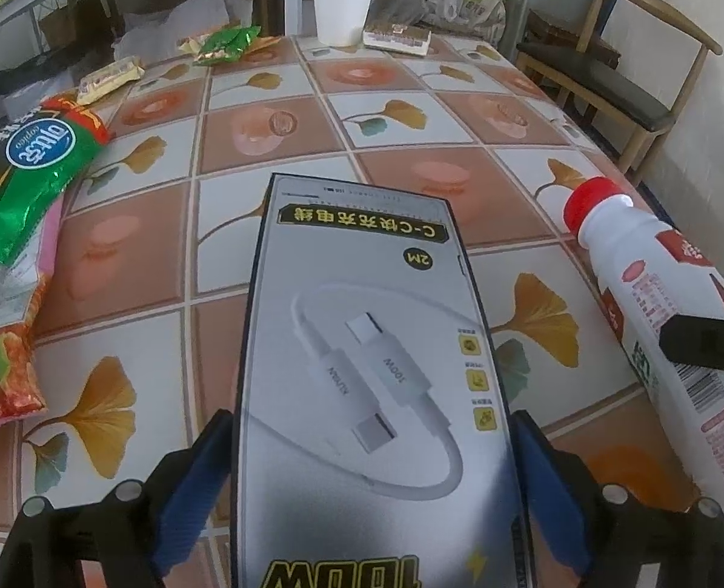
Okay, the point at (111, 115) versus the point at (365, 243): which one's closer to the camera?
The point at (365, 243)
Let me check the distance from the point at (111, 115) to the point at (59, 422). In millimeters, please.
308 millimetres
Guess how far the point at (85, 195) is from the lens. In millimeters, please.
204 millimetres
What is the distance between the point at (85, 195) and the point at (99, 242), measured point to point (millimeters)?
65 millimetres
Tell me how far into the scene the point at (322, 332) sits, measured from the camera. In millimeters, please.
108 millimetres
